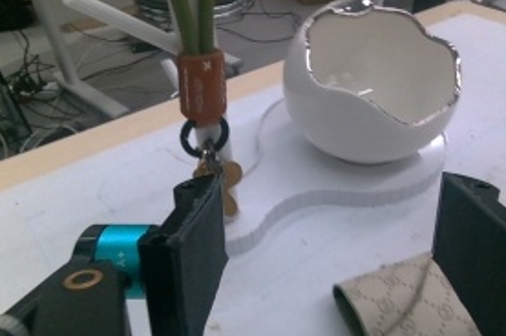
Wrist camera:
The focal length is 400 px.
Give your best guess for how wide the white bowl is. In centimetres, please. 12.7 cm
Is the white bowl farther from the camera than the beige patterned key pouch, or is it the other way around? the white bowl
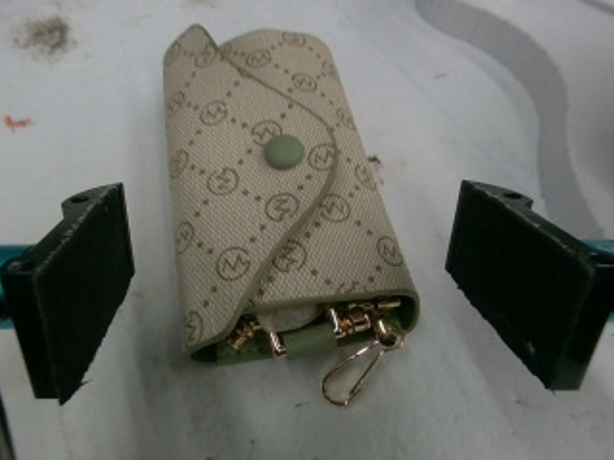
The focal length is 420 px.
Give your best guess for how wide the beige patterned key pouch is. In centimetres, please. 5.5 cm
